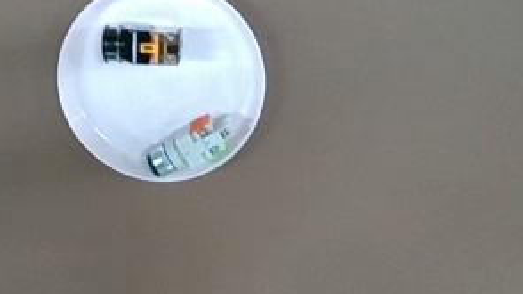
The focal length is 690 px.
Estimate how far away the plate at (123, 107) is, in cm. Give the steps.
Actual span: about 18.4 cm
Edges: (57, 79), (264, 79)
Span in pixels = 264 - 57 = 207 px
Depth = focal length * actual span / span in pixels = 690 * 18.4 / 207 = 61.3 cm
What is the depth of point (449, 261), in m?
0.65
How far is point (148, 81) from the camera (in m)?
0.62
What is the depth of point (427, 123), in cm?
62.4
